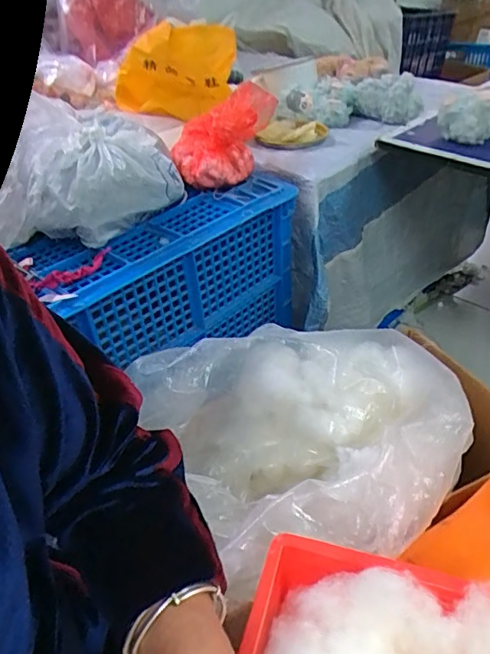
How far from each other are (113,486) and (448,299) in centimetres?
123.4

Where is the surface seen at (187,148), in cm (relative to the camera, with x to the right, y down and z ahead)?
(-8.7, -27.2, 78.8)

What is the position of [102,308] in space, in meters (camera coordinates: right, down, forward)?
(-0.177, -0.023, 0.638)

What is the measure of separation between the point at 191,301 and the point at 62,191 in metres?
0.224

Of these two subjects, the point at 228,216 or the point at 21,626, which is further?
the point at 228,216

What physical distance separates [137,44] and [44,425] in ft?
2.571

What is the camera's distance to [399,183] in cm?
99.6

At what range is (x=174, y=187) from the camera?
0.705 meters

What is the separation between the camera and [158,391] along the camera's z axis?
62.3cm

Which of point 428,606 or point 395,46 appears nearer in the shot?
point 428,606

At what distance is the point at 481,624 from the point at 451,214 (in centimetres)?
107.4

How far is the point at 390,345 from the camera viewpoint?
0.775m

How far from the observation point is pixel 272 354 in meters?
0.705

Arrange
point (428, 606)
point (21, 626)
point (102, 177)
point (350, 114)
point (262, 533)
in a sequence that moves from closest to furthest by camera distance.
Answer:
point (21, 626), point (428, 606), point (262, 533), point (102, 177), point (350, 114)

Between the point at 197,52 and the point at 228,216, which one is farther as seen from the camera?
the point at 197,52

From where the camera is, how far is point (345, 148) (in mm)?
900

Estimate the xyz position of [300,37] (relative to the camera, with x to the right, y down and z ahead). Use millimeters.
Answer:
(149, -776, 1385)

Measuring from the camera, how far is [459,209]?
4.178 feet

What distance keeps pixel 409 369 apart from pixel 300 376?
163 millimetres

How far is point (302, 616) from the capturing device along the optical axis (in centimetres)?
40.0

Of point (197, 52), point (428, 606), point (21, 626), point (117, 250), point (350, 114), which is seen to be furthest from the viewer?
point (350, 114)

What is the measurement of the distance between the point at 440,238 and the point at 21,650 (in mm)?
1238

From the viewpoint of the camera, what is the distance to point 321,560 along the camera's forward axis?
44.6 centimetres
